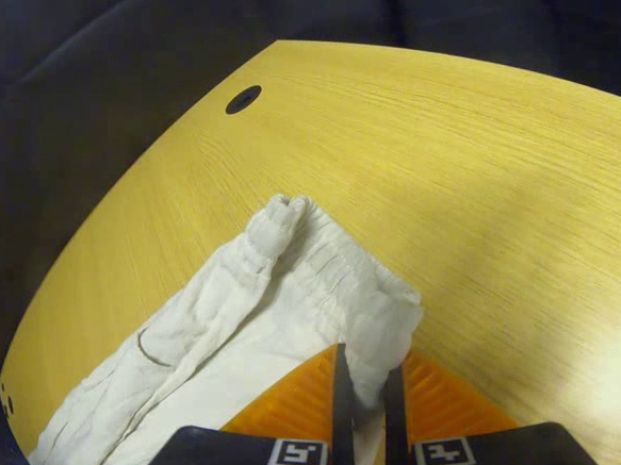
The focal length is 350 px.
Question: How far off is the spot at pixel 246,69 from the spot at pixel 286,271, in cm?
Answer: 43.2 cm

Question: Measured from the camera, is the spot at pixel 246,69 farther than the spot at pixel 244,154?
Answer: yes

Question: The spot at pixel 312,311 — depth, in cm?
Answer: 17.6 cm

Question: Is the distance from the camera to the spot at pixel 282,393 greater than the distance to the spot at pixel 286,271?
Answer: no

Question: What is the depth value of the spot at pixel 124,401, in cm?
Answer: 18.7 cm

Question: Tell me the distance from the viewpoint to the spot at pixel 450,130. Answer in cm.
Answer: 20.6 cm

